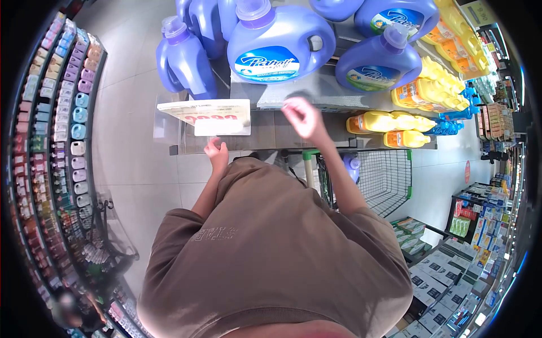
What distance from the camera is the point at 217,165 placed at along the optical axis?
50.8 centimetres

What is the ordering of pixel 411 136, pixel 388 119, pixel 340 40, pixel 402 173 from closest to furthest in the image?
pixel 340 40
pixel 388 119
pixel 411 136
pixel 402 173

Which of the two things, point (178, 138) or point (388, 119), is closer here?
point (388, 119)

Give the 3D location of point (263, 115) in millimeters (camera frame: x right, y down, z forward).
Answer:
(-36, -199, 645)

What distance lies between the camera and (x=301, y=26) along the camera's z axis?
0.716 feet

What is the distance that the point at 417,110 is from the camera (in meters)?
0.544

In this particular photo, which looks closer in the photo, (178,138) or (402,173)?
(178,138)

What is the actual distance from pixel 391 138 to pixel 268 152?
1.003 meters

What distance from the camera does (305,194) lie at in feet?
1.354

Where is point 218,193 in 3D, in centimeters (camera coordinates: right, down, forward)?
(-16.0, 7.7, 49.2)

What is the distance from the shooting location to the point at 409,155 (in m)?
0.870

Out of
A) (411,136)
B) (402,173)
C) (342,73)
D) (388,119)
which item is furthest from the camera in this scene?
(402,173)

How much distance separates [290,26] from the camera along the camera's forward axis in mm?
218

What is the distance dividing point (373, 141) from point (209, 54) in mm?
762

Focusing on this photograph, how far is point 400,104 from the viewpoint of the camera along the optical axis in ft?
1.539

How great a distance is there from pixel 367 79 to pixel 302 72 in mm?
181

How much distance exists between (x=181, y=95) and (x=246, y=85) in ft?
1.122

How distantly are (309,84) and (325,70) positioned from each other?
0.081 metres

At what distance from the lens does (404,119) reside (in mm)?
501

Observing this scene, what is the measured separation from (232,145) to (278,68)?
374 millimetres

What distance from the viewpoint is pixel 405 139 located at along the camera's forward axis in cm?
56.3

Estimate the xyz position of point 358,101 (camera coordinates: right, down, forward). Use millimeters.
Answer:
(277, -214, 488)

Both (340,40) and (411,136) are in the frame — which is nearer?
(340,40)
